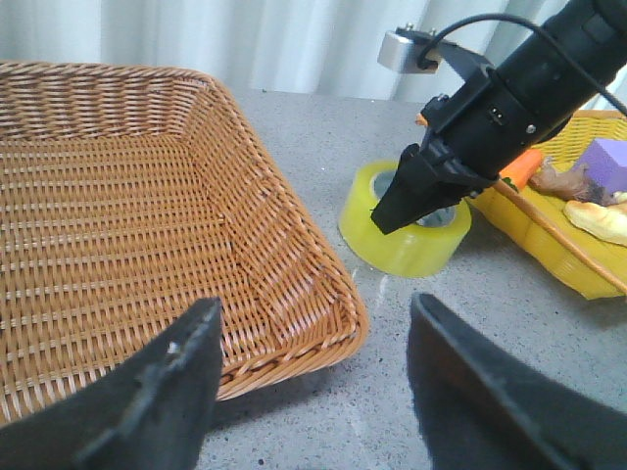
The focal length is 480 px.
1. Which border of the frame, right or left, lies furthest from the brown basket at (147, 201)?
right
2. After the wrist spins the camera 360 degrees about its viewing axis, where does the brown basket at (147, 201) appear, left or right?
left
